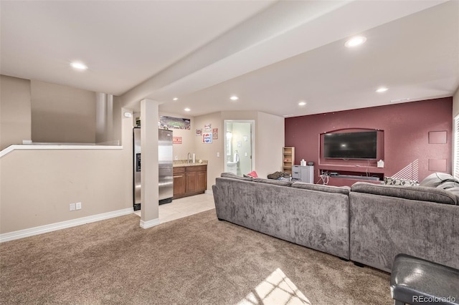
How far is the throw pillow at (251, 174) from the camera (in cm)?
412.9
